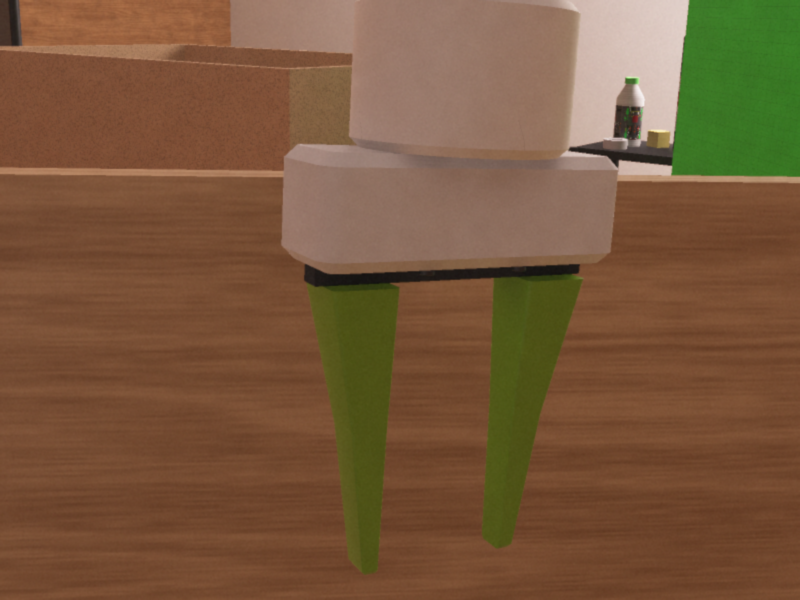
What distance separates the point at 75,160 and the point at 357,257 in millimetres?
680

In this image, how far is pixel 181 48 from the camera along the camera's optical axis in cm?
118.5

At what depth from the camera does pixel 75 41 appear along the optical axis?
15.119 ft

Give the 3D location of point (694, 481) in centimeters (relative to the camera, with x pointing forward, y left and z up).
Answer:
(55.3, -16.1, -9.9)

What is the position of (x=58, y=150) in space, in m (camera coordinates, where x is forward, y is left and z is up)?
(0.913, 0.308, 0.135)

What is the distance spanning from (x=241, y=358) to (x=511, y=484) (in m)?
0.197

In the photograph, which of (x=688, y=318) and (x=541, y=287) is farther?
(x=688, y=318)

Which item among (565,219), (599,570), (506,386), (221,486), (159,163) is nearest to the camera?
(565,219)

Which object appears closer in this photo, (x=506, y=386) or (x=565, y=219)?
(x=565, y=219)

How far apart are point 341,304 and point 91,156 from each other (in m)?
0.654

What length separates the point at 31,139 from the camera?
3.050 ft

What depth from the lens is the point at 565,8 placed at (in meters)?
0.292

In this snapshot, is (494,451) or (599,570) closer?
(494,451)

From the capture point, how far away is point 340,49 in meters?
5.013

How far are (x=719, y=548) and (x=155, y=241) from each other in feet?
1.147

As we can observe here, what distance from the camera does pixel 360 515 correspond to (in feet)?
1.071

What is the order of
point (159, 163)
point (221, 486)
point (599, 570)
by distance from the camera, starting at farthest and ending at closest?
point (159, 163), point (599, 570), point (221, 486)

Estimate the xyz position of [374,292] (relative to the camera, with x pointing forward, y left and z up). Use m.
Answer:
(0.306, 0.008, 0.002)

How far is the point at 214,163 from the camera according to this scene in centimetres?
81.4

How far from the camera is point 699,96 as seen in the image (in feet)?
5.020

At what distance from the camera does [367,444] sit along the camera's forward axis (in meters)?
0.321

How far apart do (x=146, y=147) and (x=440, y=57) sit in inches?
24.16

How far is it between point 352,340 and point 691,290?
27.1cm
